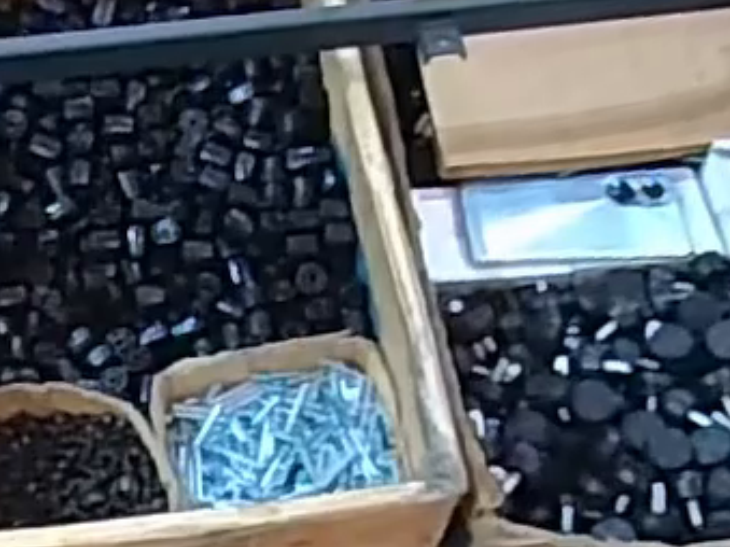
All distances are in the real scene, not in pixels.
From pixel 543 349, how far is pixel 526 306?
0.042m

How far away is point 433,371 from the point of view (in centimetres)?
77.5

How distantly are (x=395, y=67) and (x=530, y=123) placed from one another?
10.8 cm

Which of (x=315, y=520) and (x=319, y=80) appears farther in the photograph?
(x=319, y=80)

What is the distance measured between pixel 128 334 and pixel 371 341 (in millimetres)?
174

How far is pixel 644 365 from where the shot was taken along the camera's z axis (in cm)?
88.2

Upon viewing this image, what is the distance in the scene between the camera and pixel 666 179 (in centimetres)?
99.1

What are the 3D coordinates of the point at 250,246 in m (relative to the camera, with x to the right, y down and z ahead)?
(-0.083, -0.020, 0.942)

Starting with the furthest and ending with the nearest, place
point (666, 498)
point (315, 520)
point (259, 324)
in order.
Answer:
point (259, 324) > point (666, 498) > point (315, 520)

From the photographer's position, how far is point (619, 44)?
98.2 cm

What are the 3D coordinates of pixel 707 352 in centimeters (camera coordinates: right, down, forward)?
(22.2, 5.2, 88.3)

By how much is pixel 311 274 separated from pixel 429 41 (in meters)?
0.181

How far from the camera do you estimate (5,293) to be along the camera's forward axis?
0.917 metres

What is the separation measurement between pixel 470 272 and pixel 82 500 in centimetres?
31.9

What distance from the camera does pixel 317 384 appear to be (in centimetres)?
88.9

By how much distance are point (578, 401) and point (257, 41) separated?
35.2 centimetres

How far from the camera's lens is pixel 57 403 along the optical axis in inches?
33.44

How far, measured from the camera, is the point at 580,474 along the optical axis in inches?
33.16

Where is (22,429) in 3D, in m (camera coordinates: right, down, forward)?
(-0.227, 0.104, 0.846)

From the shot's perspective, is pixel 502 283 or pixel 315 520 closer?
pixel 315 520

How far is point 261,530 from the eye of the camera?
71.5cm

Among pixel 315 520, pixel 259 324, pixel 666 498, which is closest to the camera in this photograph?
pixel 315 520

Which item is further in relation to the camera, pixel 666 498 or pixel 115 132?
pixel 115 132
